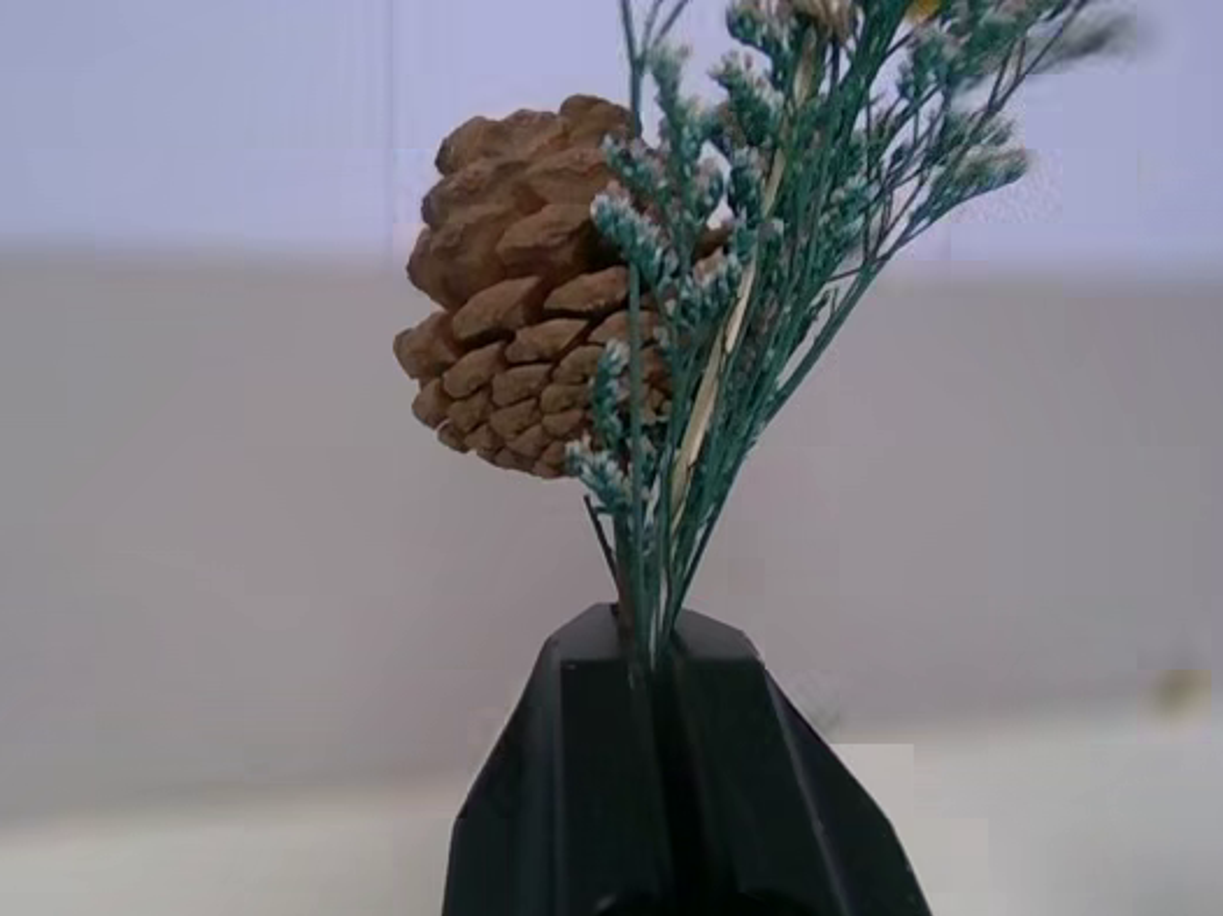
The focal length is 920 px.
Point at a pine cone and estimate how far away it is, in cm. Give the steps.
Pixel: (519, 268)
Edge pixels: (488, 462), (550, 111)
Span in the image = sqrt((550 - 488)^2 + (462 - 111)^2) = 356 px
Physical span ≈ 4.4 cm
Depth = focal length * physical span / span in the image = 920 * 4.4 / 356 = 11.4 cm
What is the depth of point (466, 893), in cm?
6.6
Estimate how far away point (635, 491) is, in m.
0.093
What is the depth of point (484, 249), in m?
0.109
